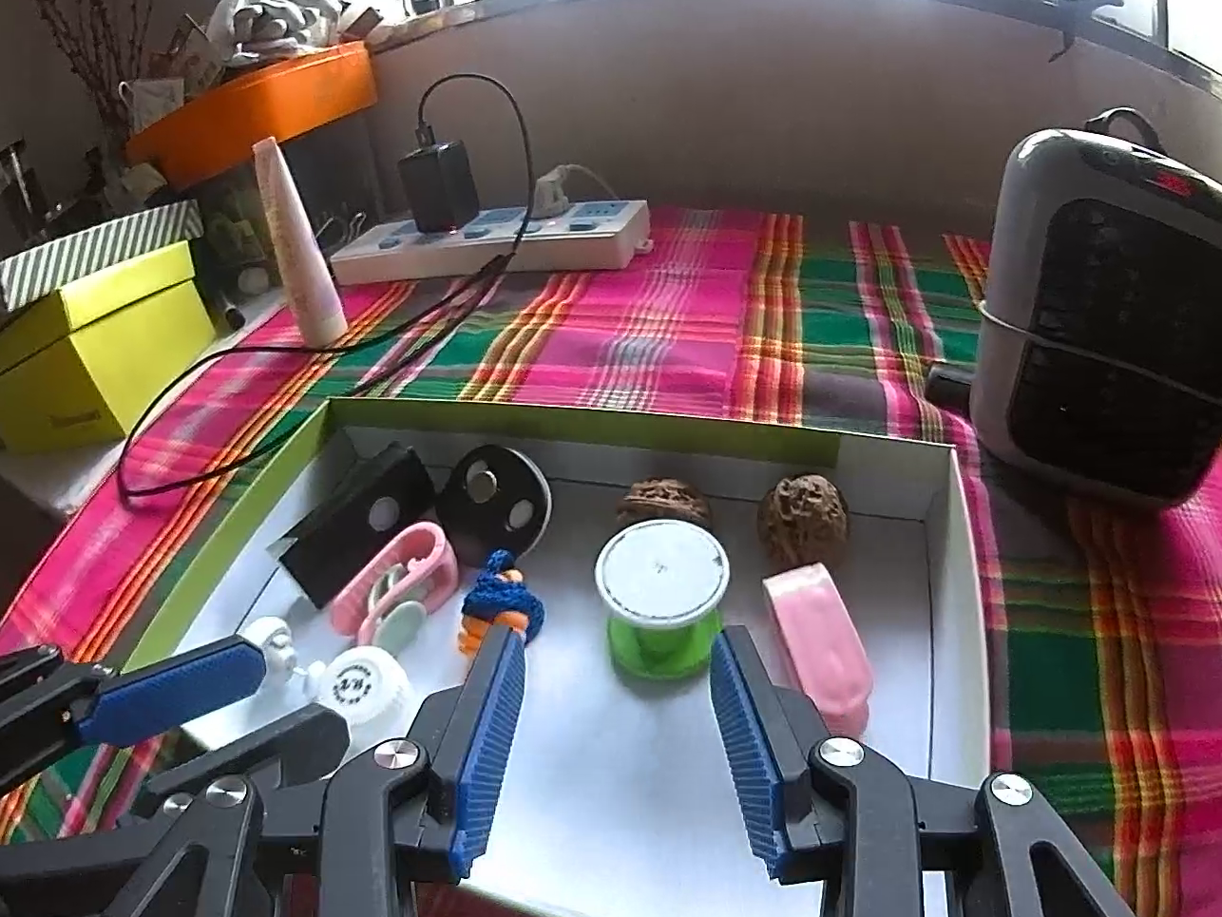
(1) In the real world, how wide is the green spool at [661, 603]?
Solution: Probably around 30 mm.
(2) The green spool at [661, 603]: how long?
Solution: I'd guess 45 mm.
(3) Range to the pink bar at [816, 651]?
Solution: That's 132 mm.
